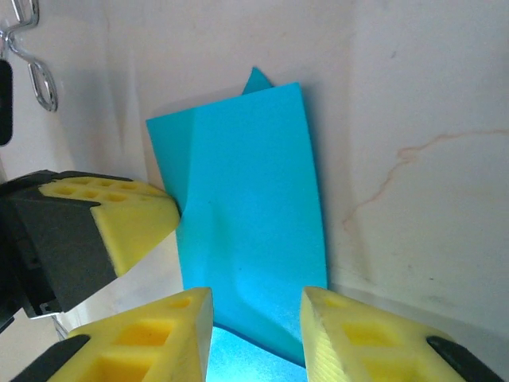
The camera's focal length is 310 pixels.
the blue paper at 234,157 vertical offset from gripper line, tool frame (inches; positive means up): 1.2
gripper advance to level with the blue paper at 234,157 (inches): 1.7
